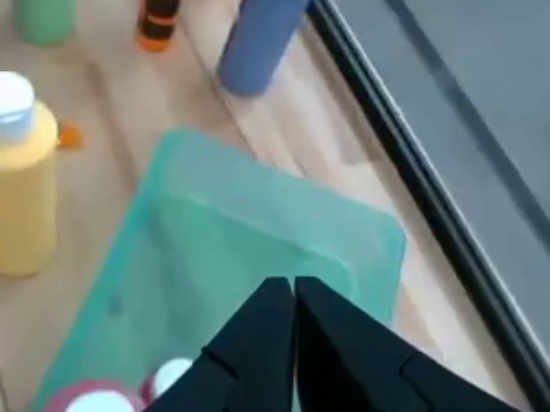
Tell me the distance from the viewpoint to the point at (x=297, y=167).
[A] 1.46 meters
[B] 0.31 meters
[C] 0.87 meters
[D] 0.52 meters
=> [D]
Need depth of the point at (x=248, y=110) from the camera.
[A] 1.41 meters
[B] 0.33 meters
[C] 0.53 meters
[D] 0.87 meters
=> [C]
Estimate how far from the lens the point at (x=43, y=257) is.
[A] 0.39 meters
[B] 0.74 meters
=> [A]
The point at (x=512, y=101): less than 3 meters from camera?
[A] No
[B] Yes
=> [B]
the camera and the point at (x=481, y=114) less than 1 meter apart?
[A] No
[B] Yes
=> [A]
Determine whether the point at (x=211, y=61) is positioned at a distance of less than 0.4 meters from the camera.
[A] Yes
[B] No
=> [B]
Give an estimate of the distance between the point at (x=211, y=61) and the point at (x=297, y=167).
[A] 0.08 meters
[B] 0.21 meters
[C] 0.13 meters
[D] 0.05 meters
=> [C]
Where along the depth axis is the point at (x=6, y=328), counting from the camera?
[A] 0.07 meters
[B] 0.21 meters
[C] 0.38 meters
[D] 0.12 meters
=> [C]
